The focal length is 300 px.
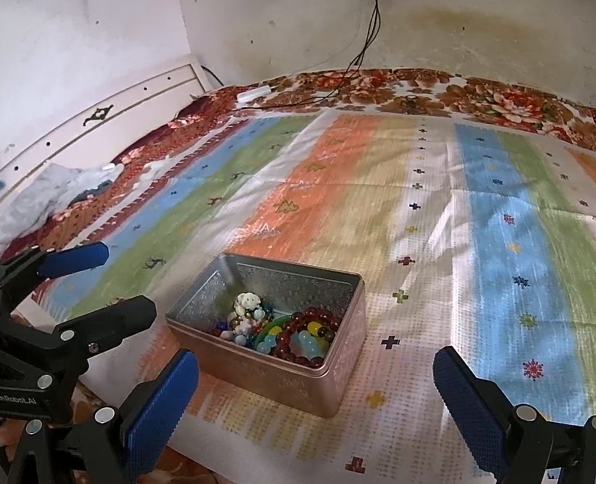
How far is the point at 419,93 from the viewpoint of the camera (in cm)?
85.2

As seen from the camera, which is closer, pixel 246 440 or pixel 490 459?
pixel 490 459

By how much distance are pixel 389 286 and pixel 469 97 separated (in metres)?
0.849

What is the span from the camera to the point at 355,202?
43.1 centimetres

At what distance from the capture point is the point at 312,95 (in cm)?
99.2

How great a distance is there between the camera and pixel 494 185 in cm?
41.2

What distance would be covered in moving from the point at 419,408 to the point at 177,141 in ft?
3.193

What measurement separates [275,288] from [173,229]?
26.8cm

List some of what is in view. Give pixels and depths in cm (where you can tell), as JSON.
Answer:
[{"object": "floral bedspread", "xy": [506, 95], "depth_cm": 72.0}, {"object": "white headboard", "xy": [128, 115], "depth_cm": 98.5}, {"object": "dark red bead bracelet", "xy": [310, 326]}]

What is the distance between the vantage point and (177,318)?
228 mm

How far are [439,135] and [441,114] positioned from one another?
0.652 feet

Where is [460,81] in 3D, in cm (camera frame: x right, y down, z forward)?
(54.3, -57.5, 81.4)

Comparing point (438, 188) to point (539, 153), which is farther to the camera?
point (539, 153)

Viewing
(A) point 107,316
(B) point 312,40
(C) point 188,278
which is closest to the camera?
(A) point 107,316

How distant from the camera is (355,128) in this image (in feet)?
2.255

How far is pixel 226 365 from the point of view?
0.685 feet

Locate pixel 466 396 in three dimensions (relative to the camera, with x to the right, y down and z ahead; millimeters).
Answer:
(53, 48, 74)

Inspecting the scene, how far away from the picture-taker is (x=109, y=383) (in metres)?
0.246
